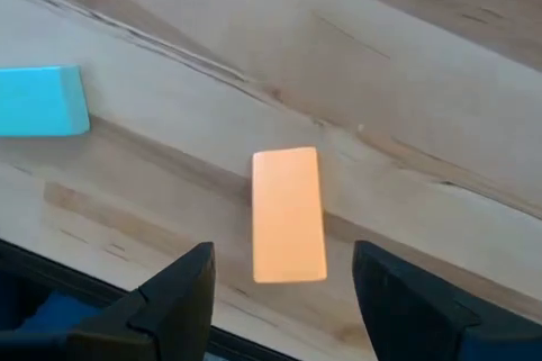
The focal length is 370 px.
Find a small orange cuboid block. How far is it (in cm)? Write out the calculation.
Position in the image: (288, 214)
Opposite edges: (283, 150), (290, 282)
Apparent span = sqrt((290 - 283)^2 + (282 - 150)^2) = 132 px
Physical span ≈ 5.6 cm
Depth = focal length * physical span / apparent span = 370 * 5.6 / 132 = 15.7 cm
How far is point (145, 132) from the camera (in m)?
0.17
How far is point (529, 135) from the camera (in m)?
0.15
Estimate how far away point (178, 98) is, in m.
0.16
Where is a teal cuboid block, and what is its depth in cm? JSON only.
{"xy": [10, 100], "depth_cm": 16.0}
